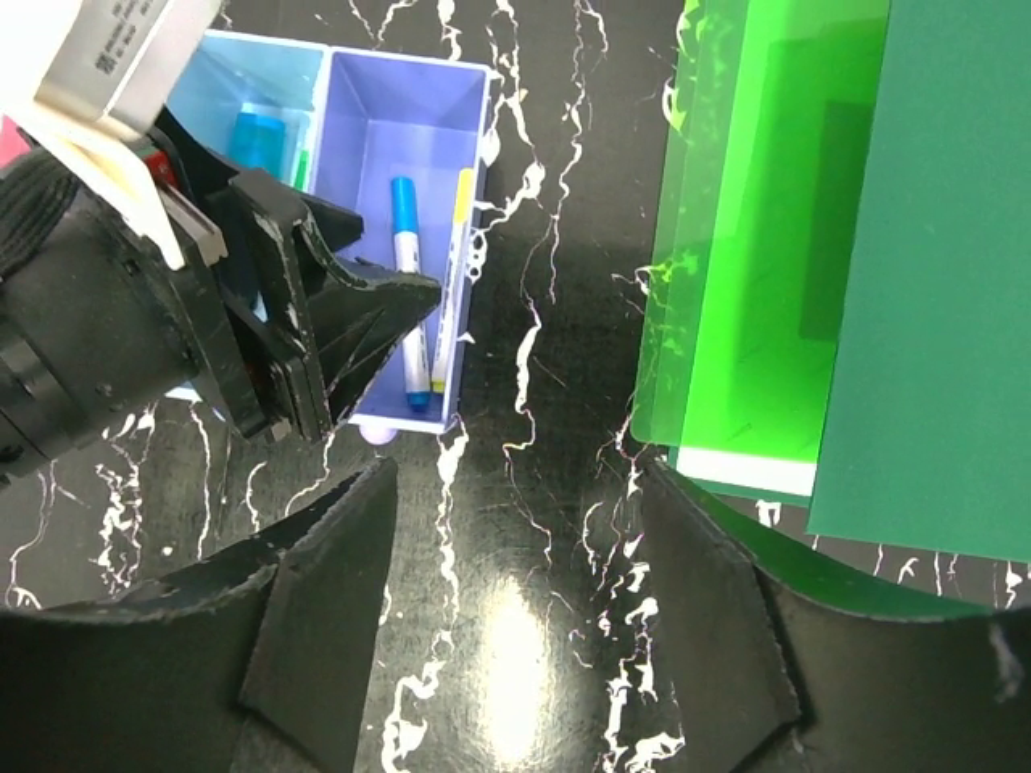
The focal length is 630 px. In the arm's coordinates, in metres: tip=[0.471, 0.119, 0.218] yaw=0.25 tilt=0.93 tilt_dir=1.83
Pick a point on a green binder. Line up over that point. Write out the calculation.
Green binder: at (925, 459)
Spot straight below the gripper: (527, 451)
Error right in the picture ≈ 0.147 m
Error up in the picture ≈ -0.001 m
Picture right, in the arm's axes = (cos(yaw), sin(yaw)) = (cos(0.25), sin(0.25)) = (0.969, 0.247)
Picture up, in the arm's axes = (-sin(yaw), cos(yaw)) = (-0.247, 0.969)
Move = error right × picture right + error up × picture up = 0.147 × (0.969, 0.247) + (-0.001) × (-0.247, 0.969) = (0.143, 0.035) m
Target = tip + move = (0.471, 0.119) + (0.143, 0.035) = (0.614, 0.154) m
Distance to move = √(0.143² + 0.035²) = 0.147 m
Lined up before the move (within 0.02 m)? 0.147 ≥ 0.02, so no
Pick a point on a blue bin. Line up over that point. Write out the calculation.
Blue bin: at (371, 116)
Spot straight below the gripper: (527, 451)
Error right in the picture ≈ -0.085 m
Error up in the picture ≈ 0.186 m
Picture right, in the arm's axes = (cos(yaw), sin(yaw)) = (cos(0.25), sin(0.25)) = (0.969, 0.247)
Picture up, in the arm's axes = (-sin(yaw), cos(yaw)) = (-0.247, 0.969)
Move = error right × picture right + error up × picture up = -0.085 × (0.969, 0.247) + 0.186 × (-0.247, 0.969) = (-0.128, 0.159) m
Target = tip + move = (0.471, 0.119) + (-0.128, 0.159) = (0.343, 0.278) m
Distance to move = √((-0.128)² + 0.159²) = 0.204 m
Lined up before the move (within 0.02 m)? 0.204 ≥ 0.02, so no
